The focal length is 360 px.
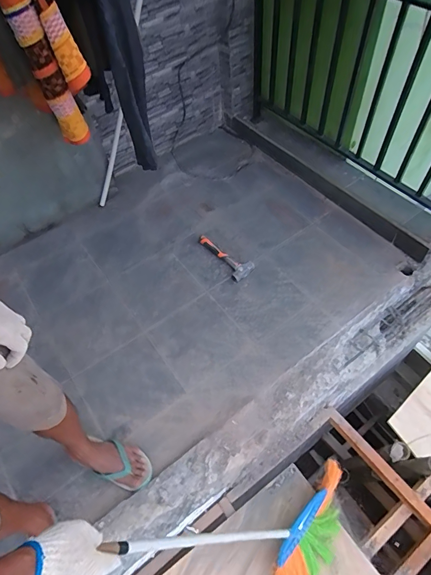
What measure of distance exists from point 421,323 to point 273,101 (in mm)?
1154

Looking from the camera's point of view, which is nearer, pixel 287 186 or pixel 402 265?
pixel 402 265

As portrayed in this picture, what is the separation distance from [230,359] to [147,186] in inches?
36.06

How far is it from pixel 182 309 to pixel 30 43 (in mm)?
899

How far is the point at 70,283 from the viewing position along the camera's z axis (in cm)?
145.9

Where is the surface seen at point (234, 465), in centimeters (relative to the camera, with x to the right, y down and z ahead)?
(5.9, 54.6, 111.5)

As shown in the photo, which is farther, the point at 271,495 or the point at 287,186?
the point at 287,186

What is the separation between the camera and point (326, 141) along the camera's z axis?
4.893 feet

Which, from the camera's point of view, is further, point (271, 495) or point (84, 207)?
point (84, 207)

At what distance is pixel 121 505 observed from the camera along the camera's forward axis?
1021 mm

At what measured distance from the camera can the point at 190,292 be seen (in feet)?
4.649

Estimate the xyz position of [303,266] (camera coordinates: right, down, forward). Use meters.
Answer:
(0.353, -0.083, 1.455)

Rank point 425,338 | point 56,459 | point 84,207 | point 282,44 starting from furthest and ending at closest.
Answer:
point 425,338
point 84,207
point 282,44
point 56,459

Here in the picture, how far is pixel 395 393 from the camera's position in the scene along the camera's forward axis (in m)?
2.195

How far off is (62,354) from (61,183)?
691mm

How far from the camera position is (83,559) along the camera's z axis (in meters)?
0.453

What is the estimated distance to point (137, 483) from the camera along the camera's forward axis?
1061 millimetres

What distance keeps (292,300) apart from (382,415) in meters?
1.260

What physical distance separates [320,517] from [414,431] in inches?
26.30

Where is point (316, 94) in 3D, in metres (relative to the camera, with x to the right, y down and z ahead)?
(0.376, -0.717, 1.351)

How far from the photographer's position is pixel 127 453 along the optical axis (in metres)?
1.100

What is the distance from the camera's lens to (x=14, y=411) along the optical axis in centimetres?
67.9

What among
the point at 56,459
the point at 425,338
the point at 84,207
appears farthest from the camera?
the point at 425,338
